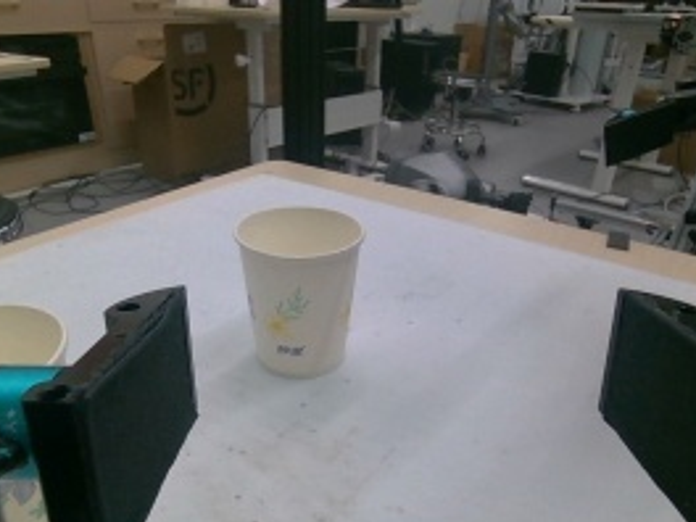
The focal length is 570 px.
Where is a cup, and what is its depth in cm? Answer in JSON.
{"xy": [296, 330], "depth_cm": 30.8}
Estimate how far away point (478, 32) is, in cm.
480.7
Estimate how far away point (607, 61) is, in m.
4.89
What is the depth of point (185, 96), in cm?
245.9
